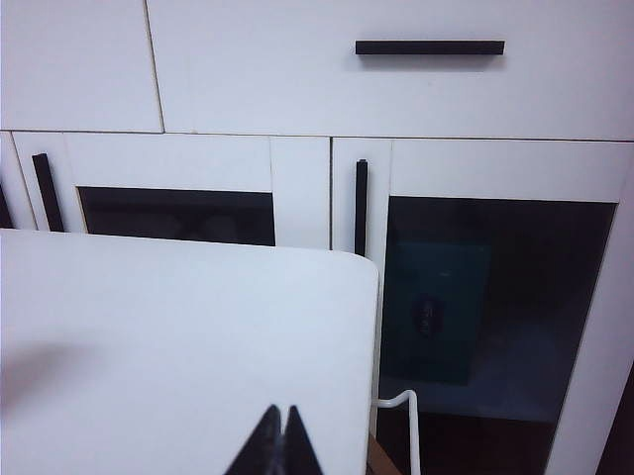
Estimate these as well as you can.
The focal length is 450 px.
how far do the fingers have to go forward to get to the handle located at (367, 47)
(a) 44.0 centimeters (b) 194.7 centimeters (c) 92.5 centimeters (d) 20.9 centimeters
a
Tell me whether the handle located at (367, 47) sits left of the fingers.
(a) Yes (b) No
b
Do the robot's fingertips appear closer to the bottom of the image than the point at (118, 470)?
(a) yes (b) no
b
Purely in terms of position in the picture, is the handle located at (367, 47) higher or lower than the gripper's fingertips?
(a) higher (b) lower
a
